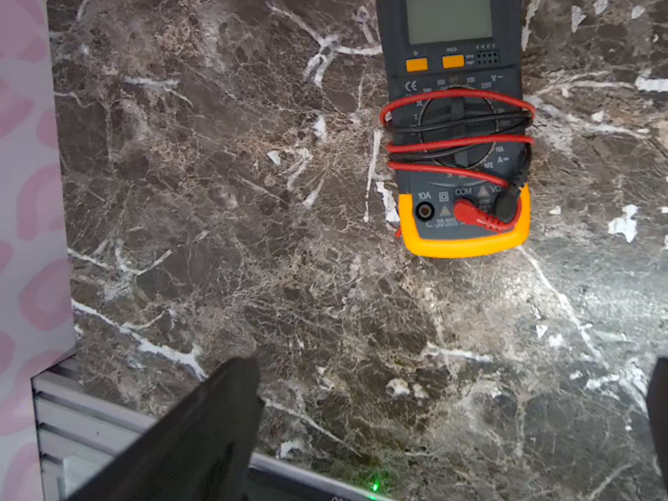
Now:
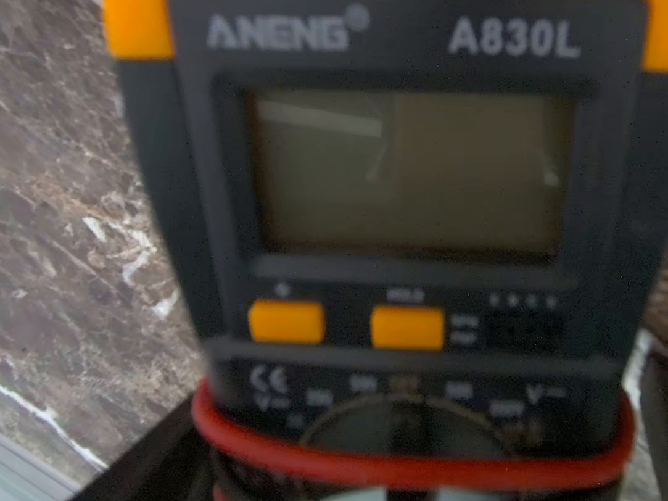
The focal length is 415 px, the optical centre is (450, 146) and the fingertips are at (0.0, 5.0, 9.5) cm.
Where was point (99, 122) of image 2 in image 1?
[292, 88]
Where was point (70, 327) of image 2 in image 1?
[236, 248]
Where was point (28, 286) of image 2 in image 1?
[211, 225]
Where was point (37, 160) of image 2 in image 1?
[246, 123]
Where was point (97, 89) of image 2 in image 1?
[294, 70]
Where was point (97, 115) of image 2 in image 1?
[291, 84]
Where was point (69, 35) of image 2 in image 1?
[284, 47]
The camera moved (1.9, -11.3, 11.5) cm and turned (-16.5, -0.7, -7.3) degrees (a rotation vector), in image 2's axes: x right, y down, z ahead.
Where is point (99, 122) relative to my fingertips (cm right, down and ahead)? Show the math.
In image 1: (292, 88)
Lens distortion: small
Corrected for the turn = (292, 88) rotated by (16.5, 0.7, 7.3) degrees = (301, -64)
Shift in x = 301 − 99 = 202 px
Pixels from centre = 301 − 450 = -149 px
Depth = (focal length × move right − pixels from centre × move ahead) / shift = (415 × 1.9 − (-149) × 11.5) / 202 = (788.5 − (-1713.5)) / 202 = 2502 / 202 = 12.4 cm
Right of the camera = (x − centre x) × depth / focal length = (99 − 450) × 12.4 / 415 = -10.5 cm
Down from the camera = (y − centre y) × depth / focal length = (122 − 146) × 12.4 / 415 = -0.7 cm
From the fingertips = (right, down, depth) − fingertips = (-10.5, -0.7, 12.4) − (0.0, 5.0, 9.5) = (-10.5, -5.7, 2.9) cm
Between the fingers? no
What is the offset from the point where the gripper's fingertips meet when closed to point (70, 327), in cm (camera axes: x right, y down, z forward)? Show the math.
In image 1: (236, 248)
Lens distortion: small
Corrected for the turn = (236, 248) rotated by (16.5, 0.7, 7.3) degrees = (243, 100)
Shift in y = 100 − 327 = -227 px
Pixels from centre = 100 − 146 = -46 px
Depth = (focal length × move down − pixels from centre × move ahead) / shift = (415 × (-11.3) − (-46) × 11.5) / (-227) = (-4689.5 − (-529)) / (-227) = -4160.5 / (-227) = 18.3 cm
Right of the camera ≈ -16.8 cm
Down from the camera ≈ 7.5 cm
From the fingertips = (right, down, depth) − fingertips = (-16.8, 7.5, 18.3) − (0.0, 5.0, 9.5) = (-16.8, 2.5, 8.8) cm
Between the fingers? no
